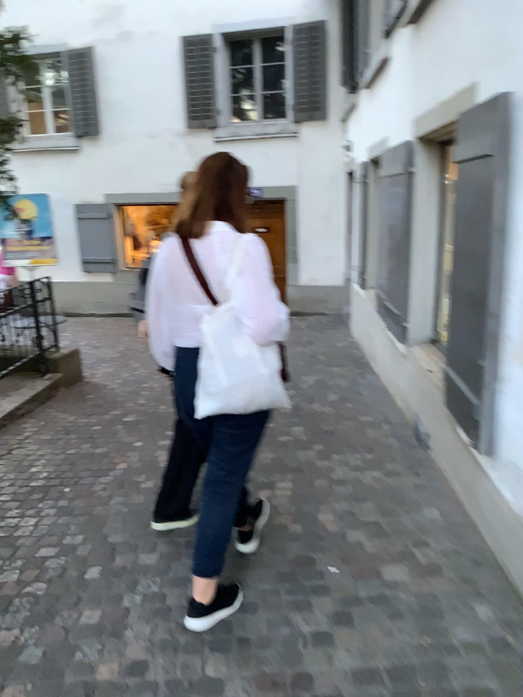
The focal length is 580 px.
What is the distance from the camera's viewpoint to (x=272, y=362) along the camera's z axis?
1.85 metres

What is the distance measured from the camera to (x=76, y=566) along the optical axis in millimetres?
2605

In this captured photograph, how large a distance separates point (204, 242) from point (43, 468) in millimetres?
2543

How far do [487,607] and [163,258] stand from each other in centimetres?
172

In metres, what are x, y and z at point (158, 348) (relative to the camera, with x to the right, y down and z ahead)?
(-0.37, 0.03, 2.11)

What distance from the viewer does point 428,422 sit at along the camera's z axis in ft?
12.0

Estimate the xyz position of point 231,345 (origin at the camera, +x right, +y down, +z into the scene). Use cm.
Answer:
(-9, 2, 179)

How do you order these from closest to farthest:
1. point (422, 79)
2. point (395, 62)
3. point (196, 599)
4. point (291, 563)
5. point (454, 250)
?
point (196, 599) < point (291, 563) < point (454, 250) < point (422, 79) < point (395, 62)

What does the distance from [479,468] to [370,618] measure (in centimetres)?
84

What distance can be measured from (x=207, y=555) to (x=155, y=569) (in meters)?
0.58

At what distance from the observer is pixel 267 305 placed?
183cm

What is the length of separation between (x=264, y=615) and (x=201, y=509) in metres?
0.48

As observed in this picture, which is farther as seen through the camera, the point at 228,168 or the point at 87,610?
the point at 87,610

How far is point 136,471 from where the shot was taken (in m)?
3.66

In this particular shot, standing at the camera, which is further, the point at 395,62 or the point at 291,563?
the point at 395,62

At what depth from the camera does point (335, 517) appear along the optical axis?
2.88 meters

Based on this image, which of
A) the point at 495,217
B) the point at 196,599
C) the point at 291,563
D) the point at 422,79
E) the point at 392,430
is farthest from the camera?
the point at 392,430

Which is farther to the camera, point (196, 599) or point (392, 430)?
point (392, 430)

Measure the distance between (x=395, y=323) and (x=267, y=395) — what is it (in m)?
3.04

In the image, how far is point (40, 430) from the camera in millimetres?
4555

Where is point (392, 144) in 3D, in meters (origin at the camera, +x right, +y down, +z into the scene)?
(1.02, -1.53, 4.50)

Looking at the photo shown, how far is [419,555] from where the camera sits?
2479mm

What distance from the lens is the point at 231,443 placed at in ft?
6.59
